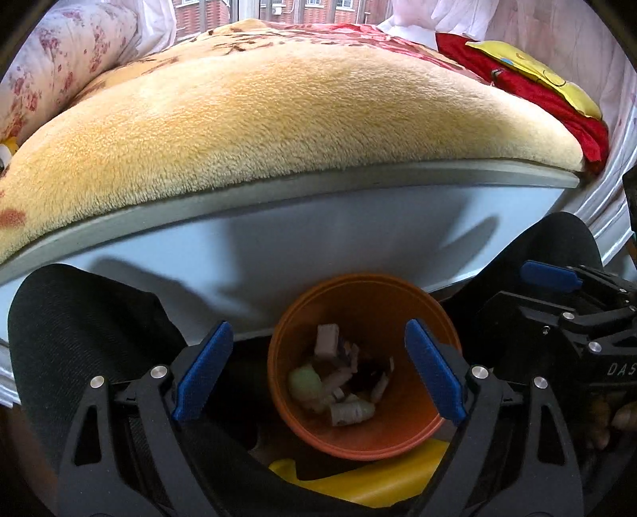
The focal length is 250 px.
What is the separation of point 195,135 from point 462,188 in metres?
0.257

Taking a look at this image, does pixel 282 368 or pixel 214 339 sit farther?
pixel 282 368

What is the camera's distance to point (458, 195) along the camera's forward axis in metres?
0.242

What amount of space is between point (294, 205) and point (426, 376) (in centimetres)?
15.5

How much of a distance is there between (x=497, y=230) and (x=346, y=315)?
1.060 ft

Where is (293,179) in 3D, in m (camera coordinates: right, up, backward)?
(-0.016, 0.047, -0.142)

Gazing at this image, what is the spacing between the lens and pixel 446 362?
0.075 m

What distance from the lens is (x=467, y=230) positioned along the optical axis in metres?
0.324

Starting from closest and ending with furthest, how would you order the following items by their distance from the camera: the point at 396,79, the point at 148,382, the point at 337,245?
the point at 148,382, the point at 396,79, the point at 337,245

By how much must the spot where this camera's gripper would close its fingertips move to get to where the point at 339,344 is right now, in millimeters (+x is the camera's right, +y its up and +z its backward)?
(30, -105, -250)

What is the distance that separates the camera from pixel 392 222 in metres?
0.252

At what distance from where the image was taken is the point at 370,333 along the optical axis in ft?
1.504

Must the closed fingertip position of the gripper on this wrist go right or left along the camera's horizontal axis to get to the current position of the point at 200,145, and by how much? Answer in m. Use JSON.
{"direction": "left", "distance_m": 0.058}

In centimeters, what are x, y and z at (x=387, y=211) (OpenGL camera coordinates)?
(6.6, 4.7, -23.4)

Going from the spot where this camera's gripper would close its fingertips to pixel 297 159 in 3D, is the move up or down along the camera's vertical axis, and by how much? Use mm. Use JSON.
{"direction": "up", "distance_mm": 88}

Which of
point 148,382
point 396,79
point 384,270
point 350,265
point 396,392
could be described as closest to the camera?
point 148,382

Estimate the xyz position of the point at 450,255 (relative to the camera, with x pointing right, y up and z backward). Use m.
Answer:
(0.224, 0.005, -0.379)

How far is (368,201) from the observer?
8.41 inches

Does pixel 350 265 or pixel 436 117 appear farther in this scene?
pixel 350 265

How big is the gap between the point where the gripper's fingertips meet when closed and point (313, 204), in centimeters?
10.4

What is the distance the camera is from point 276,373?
0.794 ft

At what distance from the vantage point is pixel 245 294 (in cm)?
29.0

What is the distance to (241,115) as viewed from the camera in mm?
100

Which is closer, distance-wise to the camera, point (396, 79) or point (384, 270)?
point (396, 79)

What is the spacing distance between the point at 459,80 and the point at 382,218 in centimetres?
15.6

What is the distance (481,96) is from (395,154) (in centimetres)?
10.7

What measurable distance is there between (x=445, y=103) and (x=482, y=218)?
247mm
